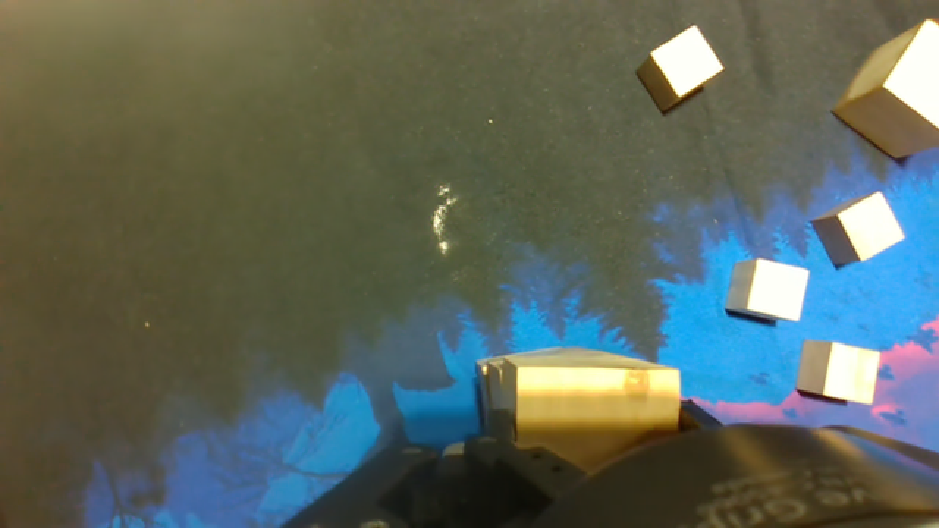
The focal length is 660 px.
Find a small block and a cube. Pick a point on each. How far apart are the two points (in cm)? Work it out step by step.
Small block: pixel (859, 229), depth ≈ 37.6 cm
Cube: pixel (839, 367), depth ≈ 37.1 cm
Offset across the image ≈ 7.8 cm
Depth offset = 37.6 - 37.1 = 0.5 cm
Distance = √(offset across the image² + depth offset²) = √(7.8² + 0.5²) = 7.8 cm
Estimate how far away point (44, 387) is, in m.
0.37
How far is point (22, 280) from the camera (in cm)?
37.1
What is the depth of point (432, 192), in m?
0.39
